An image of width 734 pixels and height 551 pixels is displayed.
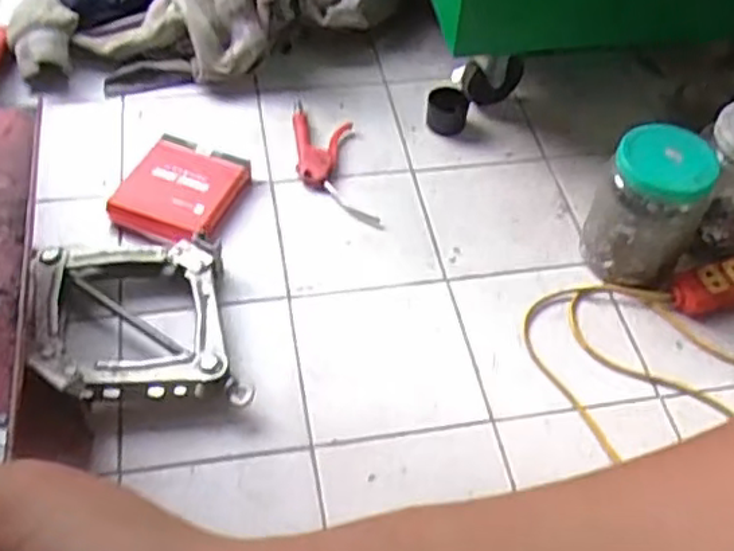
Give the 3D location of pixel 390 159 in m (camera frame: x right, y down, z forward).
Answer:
(0.032, -0.159, 1.073)

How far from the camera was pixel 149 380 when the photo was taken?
0.798m

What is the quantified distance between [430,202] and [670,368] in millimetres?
358

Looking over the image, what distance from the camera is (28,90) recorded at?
3.523 feet

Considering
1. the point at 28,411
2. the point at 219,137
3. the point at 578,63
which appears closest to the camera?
the point at 28,411

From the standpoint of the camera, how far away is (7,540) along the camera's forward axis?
0.617 feet

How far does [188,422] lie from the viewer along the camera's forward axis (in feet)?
2.680

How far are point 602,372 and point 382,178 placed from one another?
0.383 meters

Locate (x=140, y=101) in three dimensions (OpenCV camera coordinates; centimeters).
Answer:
(-31.0, -23.8, 107.5)

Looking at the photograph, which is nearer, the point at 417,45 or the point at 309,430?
the point at 309,430

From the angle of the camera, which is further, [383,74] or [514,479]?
[383,74]

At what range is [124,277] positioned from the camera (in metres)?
0.898

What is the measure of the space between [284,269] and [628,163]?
1.365 feet

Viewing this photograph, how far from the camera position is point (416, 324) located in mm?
911

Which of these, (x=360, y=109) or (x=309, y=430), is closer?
(x=309, y=430)

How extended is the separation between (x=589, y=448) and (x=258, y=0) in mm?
702

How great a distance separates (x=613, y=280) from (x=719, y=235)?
0.503 feet

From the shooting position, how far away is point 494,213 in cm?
103.5

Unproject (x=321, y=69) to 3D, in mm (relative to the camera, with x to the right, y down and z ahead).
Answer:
(-66, -302, 1152)

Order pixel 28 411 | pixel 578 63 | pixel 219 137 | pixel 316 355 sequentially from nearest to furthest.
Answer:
pixel 28 411 → pixel 316 355 → pixel 219 137 → pixel 578 63

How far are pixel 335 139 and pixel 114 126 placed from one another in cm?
29.6

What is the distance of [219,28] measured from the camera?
1.060 m

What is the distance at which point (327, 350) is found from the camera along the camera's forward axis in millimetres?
889
